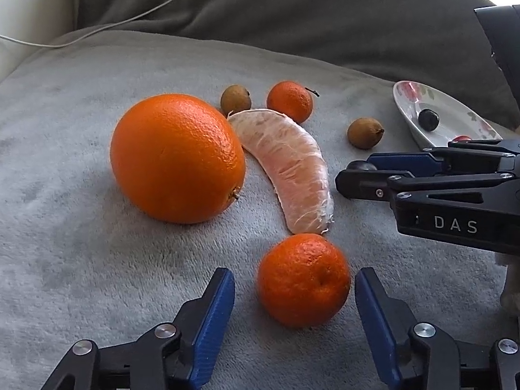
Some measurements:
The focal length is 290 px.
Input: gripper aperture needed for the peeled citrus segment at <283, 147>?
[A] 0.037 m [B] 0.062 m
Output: [A] 0.037 m
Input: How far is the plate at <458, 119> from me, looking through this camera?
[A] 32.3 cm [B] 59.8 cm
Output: [A] 32.3 cm
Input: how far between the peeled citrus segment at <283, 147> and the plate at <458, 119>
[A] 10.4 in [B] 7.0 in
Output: [A] 10.4 in
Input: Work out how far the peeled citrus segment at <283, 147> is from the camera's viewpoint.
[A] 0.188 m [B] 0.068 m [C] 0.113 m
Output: [A] 0.188 m
